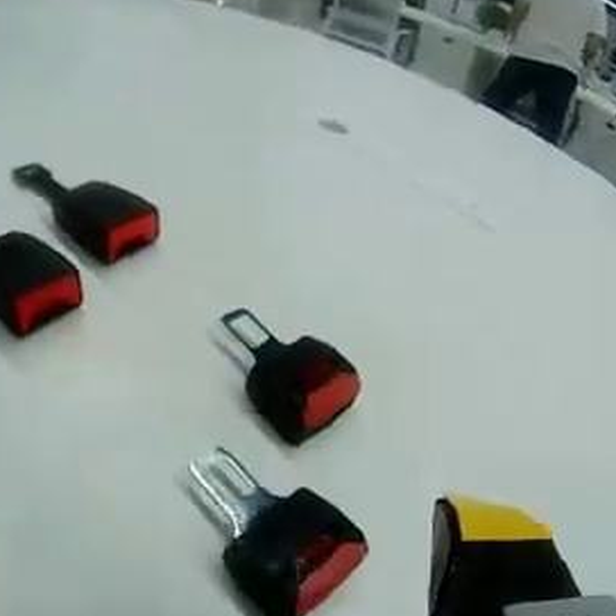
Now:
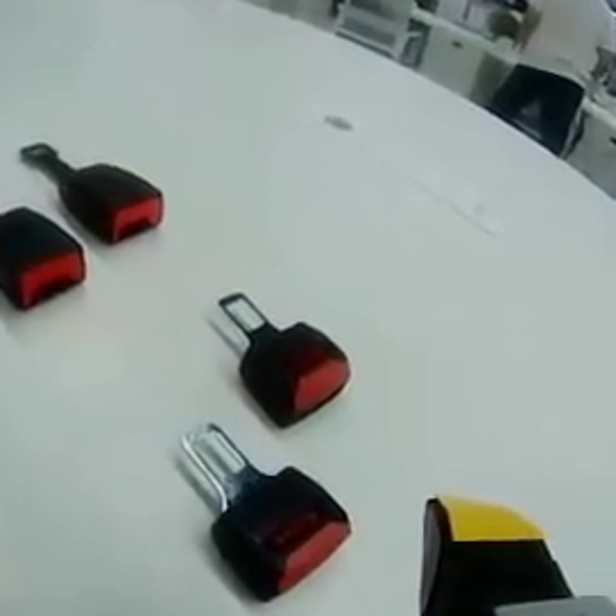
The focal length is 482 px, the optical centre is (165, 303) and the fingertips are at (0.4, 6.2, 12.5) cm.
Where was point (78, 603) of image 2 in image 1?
out of view
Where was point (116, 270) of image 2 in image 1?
[115, 291]
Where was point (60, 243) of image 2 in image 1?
[55, 266]
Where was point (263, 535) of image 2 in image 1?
[278, 560]
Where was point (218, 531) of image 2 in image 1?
[231, 557]
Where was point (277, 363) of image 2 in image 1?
[284, 380]
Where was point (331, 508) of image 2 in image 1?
[347, 528]
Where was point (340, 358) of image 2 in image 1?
[349, 371]
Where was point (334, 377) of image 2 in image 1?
[343, 391]
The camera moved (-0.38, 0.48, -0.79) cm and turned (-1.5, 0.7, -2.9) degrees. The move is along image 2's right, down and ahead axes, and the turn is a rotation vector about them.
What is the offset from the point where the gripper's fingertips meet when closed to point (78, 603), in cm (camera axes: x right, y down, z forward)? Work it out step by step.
Match in image 1: out of view, so can't triangulate
Depth by eye ≈ 18.3 cm
Right of the camera ≈ -3.9 cm
Down from the camera ≈ 13.4 cm
From the fingertips = (right, down, depth) − fingertips = (-3.9, 13.4, 18.3) − (0.4, 6.2, 12.5) = (-4.3, 7.2, 5.8) cm
Would closing now pinch that exact spot? no
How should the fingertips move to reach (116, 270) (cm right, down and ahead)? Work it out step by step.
Match in image 1: (115, 291)
Lens distortion: small
With the camera's turn undone = (115, 291) rotated by (1.5, -0.7, 2.9) degrees = (110, 276)
Shift in x = 110 − 116 = -6 px, too small to triangulate
Depth by eye ≈ 34.5 cm
Right of the camera = (x − centre x) × depth / focal length = (116 − 165) × 34.5 / 482 = -3.5 cm
Down from the camera = (y − centre y) × depth / focal length = (270 − 303) × 34.5 / 482 = -2.4 cm
From the fingertips = (right, down, depth) − fingertips = (-3.5, -2.4, 34.5) − (0.4, 6.2, 12.5) = (-3.9, -8.6, 22.0) cm
Would closing now pinch that exact spot? no
